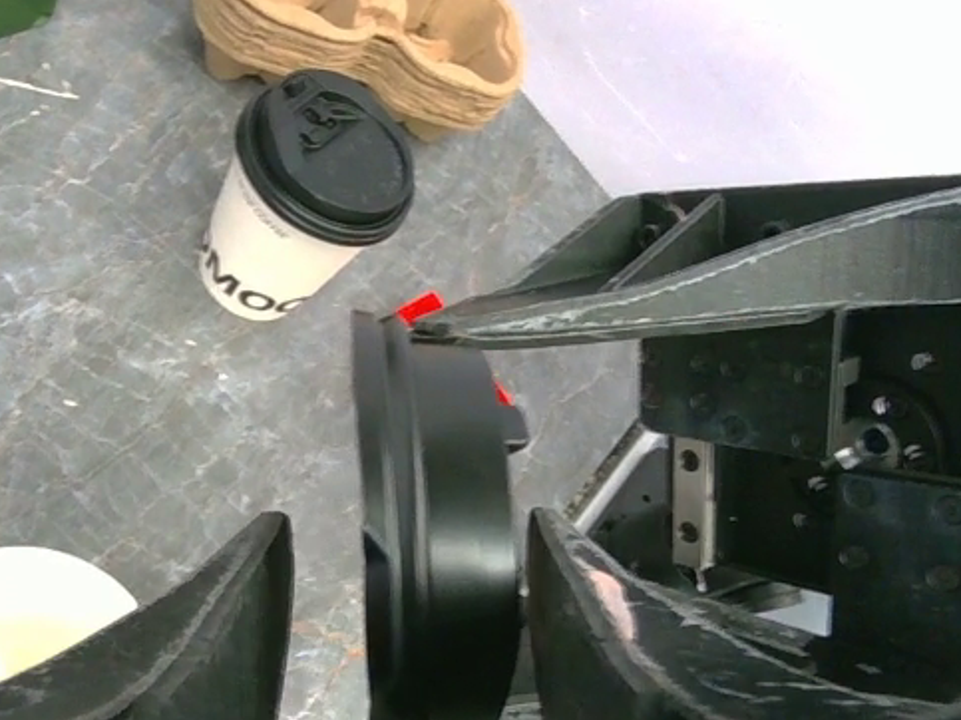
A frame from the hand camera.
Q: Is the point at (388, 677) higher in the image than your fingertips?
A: No.
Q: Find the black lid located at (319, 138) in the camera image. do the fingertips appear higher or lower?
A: In the camera image, the fingertips appear lower than the black lid located at (319, 138).
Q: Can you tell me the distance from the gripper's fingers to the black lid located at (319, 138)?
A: From the end effector fingertips to the black lid located at (319, 138) it is 29.3 centimetres.
